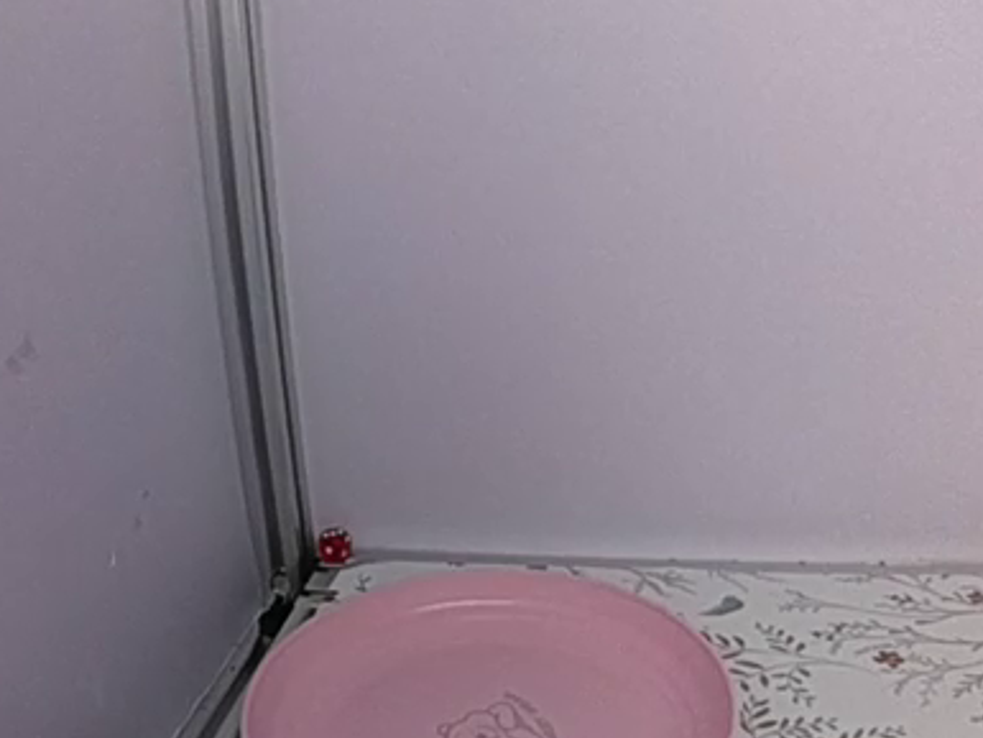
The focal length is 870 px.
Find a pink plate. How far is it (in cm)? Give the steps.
Pixel: (494, 729)
Opposite edges: (243, 730), (731, 730)
Span in pixels = 731 − 243 = 488 px
Real span ≈ 19.0 cm
Distance = focal length × real span ÷ span in pixels = 870 × 19.0 ÷ 488 = 33.9 cm
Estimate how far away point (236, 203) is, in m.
0.46
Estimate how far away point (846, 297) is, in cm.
42.9
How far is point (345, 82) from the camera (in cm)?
44.2
